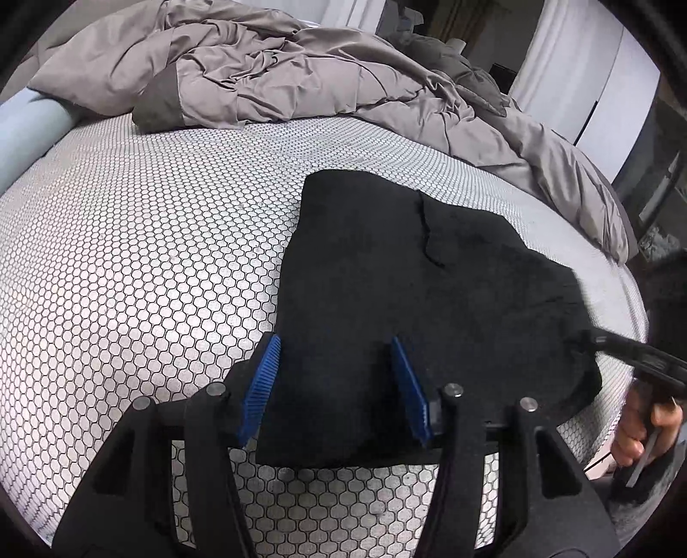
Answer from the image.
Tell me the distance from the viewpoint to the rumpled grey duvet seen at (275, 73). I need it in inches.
17.8 in.
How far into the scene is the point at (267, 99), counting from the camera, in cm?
43.9 cm.
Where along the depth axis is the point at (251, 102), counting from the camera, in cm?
42.1 cm.
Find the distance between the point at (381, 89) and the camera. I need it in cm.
53.0 cm.
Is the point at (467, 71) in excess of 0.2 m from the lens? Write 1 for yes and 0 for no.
1
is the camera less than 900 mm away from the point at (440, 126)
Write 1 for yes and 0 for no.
1
